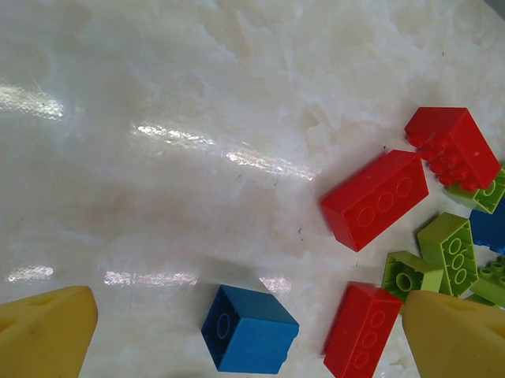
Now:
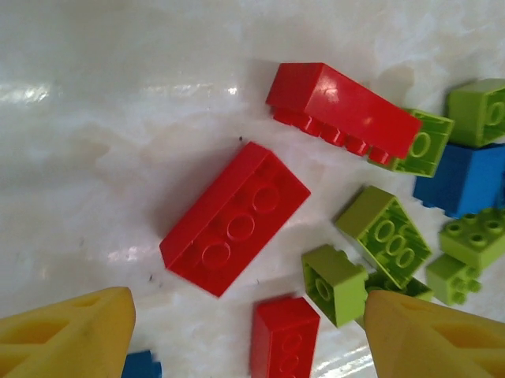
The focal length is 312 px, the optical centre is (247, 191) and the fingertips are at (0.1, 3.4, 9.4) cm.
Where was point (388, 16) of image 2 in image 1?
[478, 100]
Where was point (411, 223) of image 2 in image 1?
[472, 247]
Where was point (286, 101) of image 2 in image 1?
[424, 129]
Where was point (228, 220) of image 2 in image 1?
[380, 193]
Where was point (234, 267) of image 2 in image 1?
[372, 232]
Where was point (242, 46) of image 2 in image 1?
[404, 88]
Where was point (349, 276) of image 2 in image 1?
[435, 269]
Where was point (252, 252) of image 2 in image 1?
[384, 225]
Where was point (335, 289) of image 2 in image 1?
[425, 275]
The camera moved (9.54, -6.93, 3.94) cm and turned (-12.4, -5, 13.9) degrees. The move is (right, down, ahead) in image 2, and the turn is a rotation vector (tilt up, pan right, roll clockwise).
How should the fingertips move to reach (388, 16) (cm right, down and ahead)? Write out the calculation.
In image 1: (478, 100)
Lens distortion: small
With the camera's turn undone = (478, 100) rotated by (12.4, 5, -13.9) degrees = (511, -60)
Shift in x = 511 - 388 = 123 px
Pixels from centre = 511 - 247 = 264 px
Depth = (focal length * move right - pixels from centre * move ahead) / shift = (312 * 9.54 - 264 * 3.94) / 123 = (2976.48 - 1040.16) / 123 = 1936.32 / 123 = 15.7 cm
Right of the camera: about 7.3 cm
Down from the camera: about -8.9 cm
From the fingertips = (right, down, depth) - fingertips = (7.3, -8.9, 15.7) - (0.1, 3.4, 9.4) = (7.2, -12.3, 6.3) cm
Is that point where the fingertips would close? no
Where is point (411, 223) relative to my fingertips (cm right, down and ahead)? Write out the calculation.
In image 1: (472, 247)
Lens distortion: small
With the camera's turn undone = (472, 247) rotated by (12.4, 5, -13.9) degrees = (516, 118)
Shift in x = 516 - 411 = 105 px
Pixels from centre = 516 - 247 = 269 px
Depth = (focal length * move right - pixels from centre * move ahead) / shift = (312 * 9.54 - 269 * 3.94) / 105 = (2976.48 - 1059.86) / 105 = 1916.62 / 105 = 18.3 cm
Right of the camera = (x - centre x) * depth / focal length = (411 - 247) * 18.3 / 312 = 9.6 cm
Down from the camera = (y - centre y) * depth / focal length = (223 - 191) * 18.3 / 312 = 1.9 cm
From the fingertips = (right, down, depth) - fingertips = (9.6, 1.9, 18.3) - (0.1, 3.4, 9.4) = (9.5, -1.5, 8.9) cm
Is that point where the fingertips would close? no
